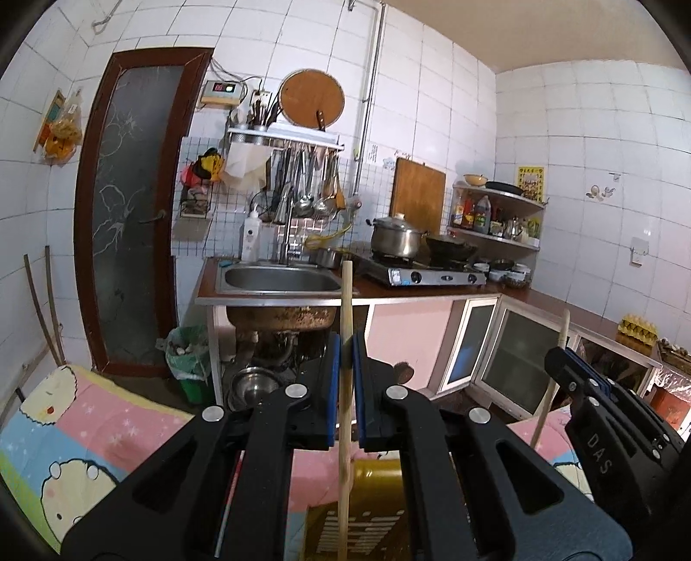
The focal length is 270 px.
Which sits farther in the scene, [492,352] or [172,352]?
[492,352]

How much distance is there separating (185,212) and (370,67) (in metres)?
1.342

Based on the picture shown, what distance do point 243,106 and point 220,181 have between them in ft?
1.302

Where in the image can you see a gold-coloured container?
(371, 509)

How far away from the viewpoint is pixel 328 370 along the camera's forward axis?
9.0 cm

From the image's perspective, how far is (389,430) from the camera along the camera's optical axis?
0.066 m

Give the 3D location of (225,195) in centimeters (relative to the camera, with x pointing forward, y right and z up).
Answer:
(116.7, -58.4, 38.5)

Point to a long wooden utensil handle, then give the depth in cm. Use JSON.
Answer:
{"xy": [345, 302], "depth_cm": 13.7}

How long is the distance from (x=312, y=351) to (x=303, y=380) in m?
1.280

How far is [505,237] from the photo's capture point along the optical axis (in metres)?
1.618

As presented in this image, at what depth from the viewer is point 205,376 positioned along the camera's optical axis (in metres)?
0.920

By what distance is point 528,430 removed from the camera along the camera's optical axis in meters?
0.308

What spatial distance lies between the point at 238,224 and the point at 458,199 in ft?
4.907

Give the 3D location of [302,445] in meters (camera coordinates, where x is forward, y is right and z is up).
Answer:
(0.064, -0.012, -0.049)

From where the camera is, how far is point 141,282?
3.590 ft

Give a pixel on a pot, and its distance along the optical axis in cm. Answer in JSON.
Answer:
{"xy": [395, 240], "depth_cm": 119.3}

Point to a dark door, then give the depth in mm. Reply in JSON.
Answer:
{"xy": [126, 207], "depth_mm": 967}

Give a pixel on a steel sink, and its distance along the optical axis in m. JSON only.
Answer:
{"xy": [280, 280], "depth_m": 1.039}

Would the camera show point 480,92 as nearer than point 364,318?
No

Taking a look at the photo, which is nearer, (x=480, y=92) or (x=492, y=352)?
(x=492, y=352)

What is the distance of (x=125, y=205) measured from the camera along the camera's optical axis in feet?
3.148

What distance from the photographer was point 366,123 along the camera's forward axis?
134.2 cm
